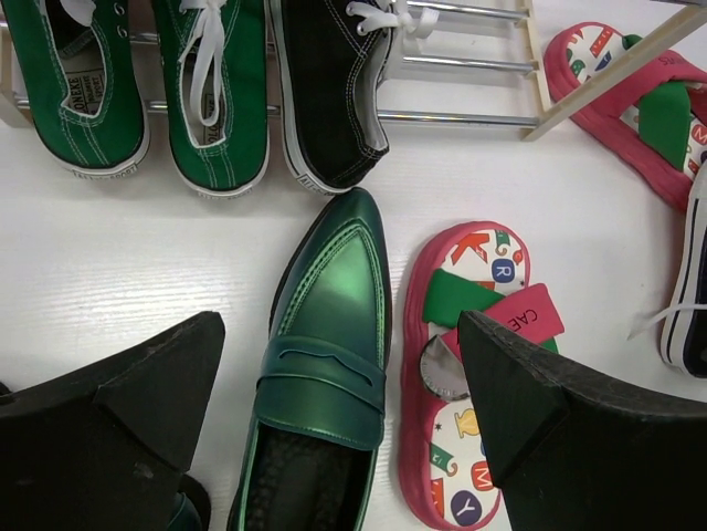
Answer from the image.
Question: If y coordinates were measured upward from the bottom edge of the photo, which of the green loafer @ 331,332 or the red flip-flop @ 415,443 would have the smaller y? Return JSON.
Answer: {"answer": "the red flip-flop"}

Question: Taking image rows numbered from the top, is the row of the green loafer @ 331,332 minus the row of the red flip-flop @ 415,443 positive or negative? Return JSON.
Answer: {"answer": "negative"}

